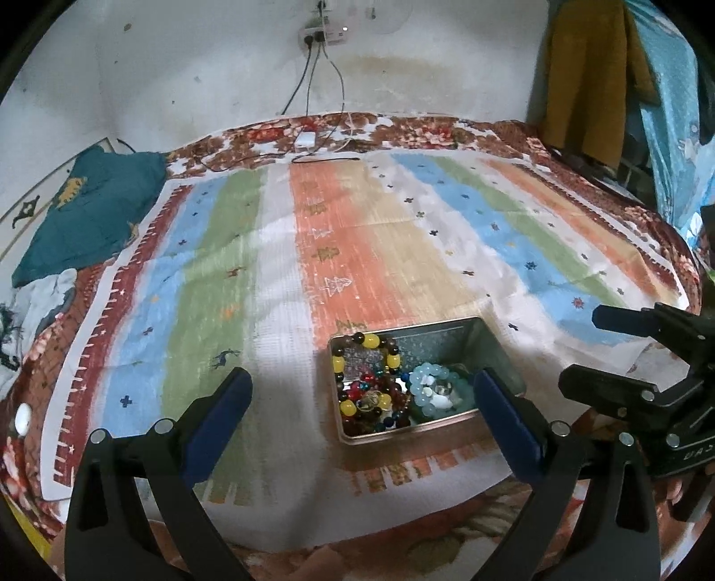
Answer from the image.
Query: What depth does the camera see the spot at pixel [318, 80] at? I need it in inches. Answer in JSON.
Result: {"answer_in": 32.6}
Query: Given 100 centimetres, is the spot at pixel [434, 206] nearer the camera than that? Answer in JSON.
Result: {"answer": true}
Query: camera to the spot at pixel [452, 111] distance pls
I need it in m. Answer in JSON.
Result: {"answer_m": 1.021}
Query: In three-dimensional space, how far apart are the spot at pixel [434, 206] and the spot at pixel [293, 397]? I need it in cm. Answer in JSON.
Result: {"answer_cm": 44.2}
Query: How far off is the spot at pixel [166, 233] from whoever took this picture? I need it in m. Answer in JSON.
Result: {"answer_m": 0.466}
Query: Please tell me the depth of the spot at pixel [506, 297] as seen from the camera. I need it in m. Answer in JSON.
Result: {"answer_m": 0.335}
